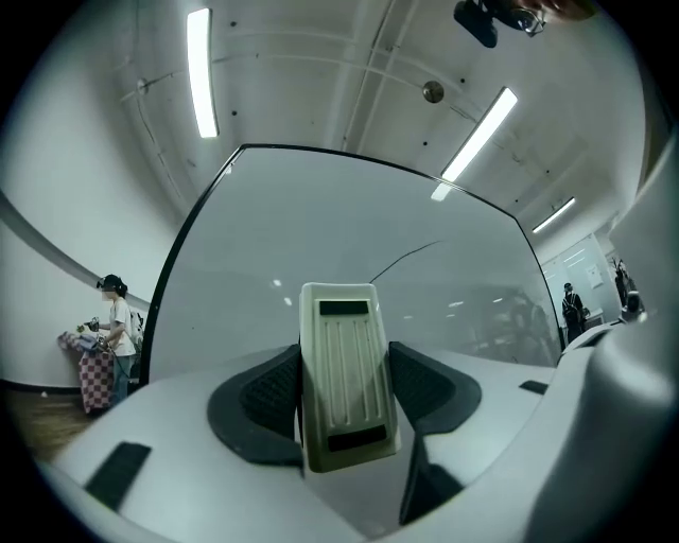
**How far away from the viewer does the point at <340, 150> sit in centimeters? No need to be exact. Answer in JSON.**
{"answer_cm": 184}

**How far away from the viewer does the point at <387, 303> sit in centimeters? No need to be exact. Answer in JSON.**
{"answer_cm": 24}

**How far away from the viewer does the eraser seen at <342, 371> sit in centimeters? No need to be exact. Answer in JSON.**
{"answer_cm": 8}

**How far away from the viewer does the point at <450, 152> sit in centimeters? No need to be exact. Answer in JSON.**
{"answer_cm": 195}

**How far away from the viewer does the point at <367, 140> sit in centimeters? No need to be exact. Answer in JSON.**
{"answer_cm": 186}

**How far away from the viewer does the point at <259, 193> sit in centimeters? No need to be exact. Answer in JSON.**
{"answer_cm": 30}

